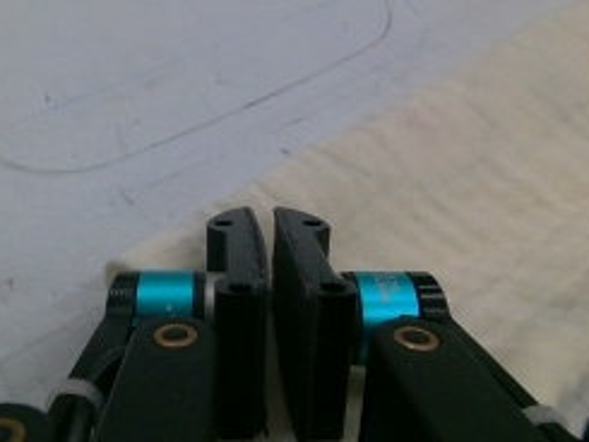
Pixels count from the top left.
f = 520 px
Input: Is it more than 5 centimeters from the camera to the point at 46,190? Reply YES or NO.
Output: YES
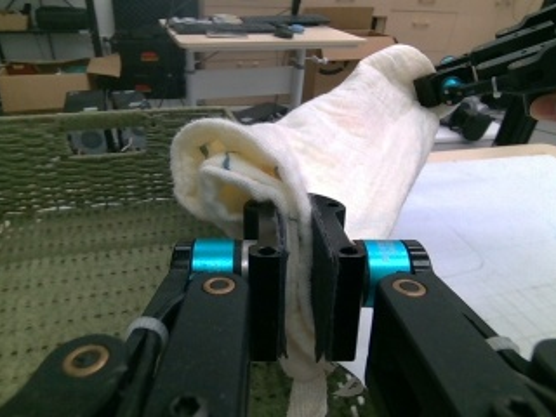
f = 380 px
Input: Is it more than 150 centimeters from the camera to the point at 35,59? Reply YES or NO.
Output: YES
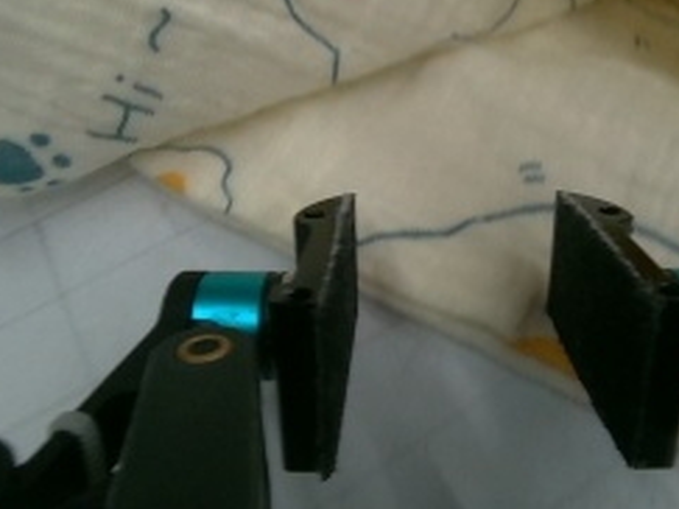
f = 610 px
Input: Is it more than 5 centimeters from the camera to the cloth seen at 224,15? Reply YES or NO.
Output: YES
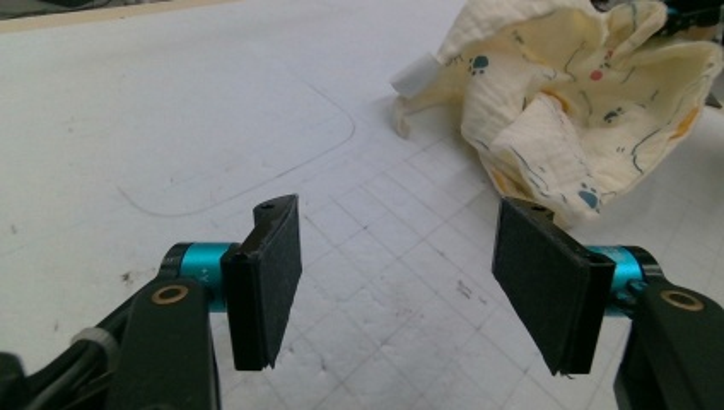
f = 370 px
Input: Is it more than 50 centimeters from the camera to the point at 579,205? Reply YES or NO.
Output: NO
